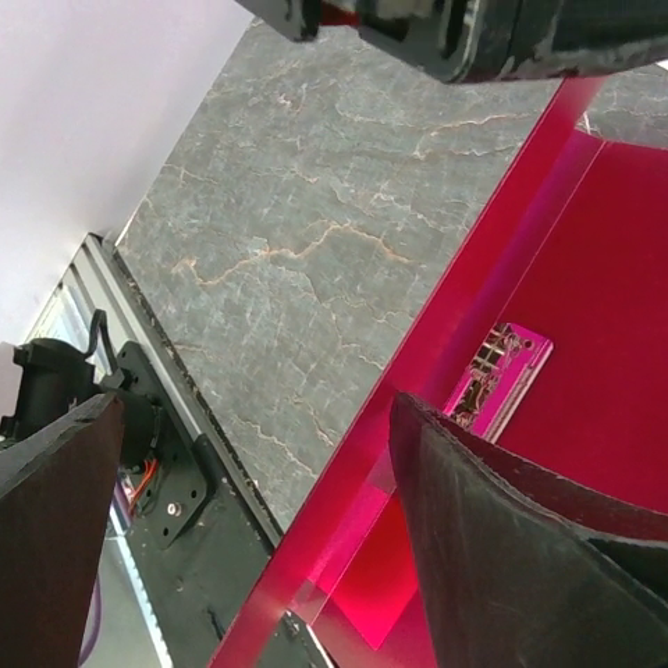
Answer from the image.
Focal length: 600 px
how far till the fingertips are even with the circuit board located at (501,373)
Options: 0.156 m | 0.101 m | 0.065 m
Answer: 0.101 m
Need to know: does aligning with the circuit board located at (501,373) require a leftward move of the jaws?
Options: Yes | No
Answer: No
